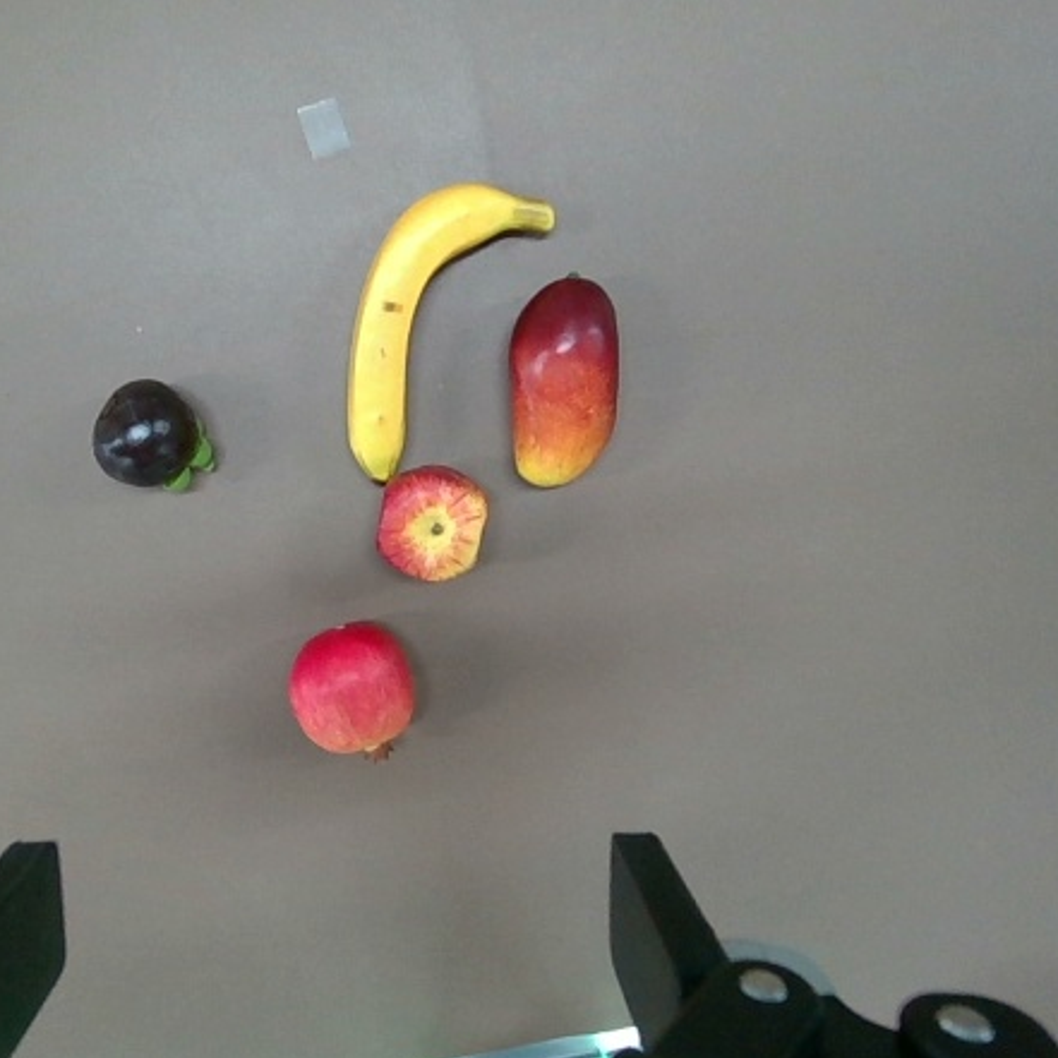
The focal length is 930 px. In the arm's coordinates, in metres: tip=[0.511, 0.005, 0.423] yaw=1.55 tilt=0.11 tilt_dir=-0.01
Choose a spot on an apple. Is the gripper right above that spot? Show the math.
Apple: at (435, 524)
Where the gripper would land: (383, 478)
Gap right in the picture ≈ 0.030 m
Gap up in the picture ≈ -0.020 m
Picture right, in the arm's axes = (cos(yaw), sin(yaw)) = (cos(1.55), sin(1.55)) = (0.021, 1.000)
Picture up, in the arm's axes = (-sin(yaw), cos(yaw)) = (-1.000, 0.021)
Move = gap right * picture right + gap up * picture up = 0.030 * (0.021, 1.000) + (-0.020) * (-1.000, 0.021) = (0.021, 0.030) m
Target = tip + move = (0.511, 0.005) + (0.021, 0.030) = (0.532, 0.035) m
Distance to move = sqrt(0.021^2 + 0.030^2) = 0.037 m
Lined up (within 0.02 m)? 0.037 >= 0.02, so no
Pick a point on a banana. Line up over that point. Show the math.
Banana: at (406, 317)
Where the gripper would land: (383, 478)
Gap right in the picture ≈ 0.017 m
Gap up in the picture ≈ 0.096 m
Picture right, in the arm's axes = (cos(yaw), sin(yaw)) = (cos(1.55), sin(1.55)) = (0.021, 1.000)
Picture up, in the arm's axes = (-sin(yaw), cos(yaw)) = (-1.000, 0.021)
Move = gap right * picture right + gap up * picture up = 0.017 * (0.021, 1.000) + 0.096 * (-1.000, 0.021) = (-0.096, 0.019) m
Target = tip + move = (0.511, 0.005) + (-0.096, 0.019) = (0.415, 0.024) m
Distance to move = sqrt((-0.096)^2 + 0.019^2) = 0.098 m
Lined up already (within 0.02 m)? 0.098 >= 0.02, so no
